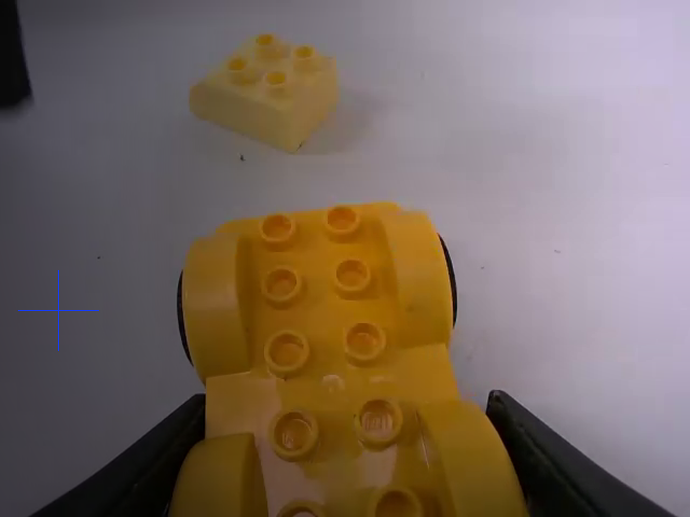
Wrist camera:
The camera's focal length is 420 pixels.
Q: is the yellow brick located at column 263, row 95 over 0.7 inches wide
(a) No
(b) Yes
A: (b)
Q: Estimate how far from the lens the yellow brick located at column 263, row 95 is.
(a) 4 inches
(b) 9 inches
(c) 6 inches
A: (c)
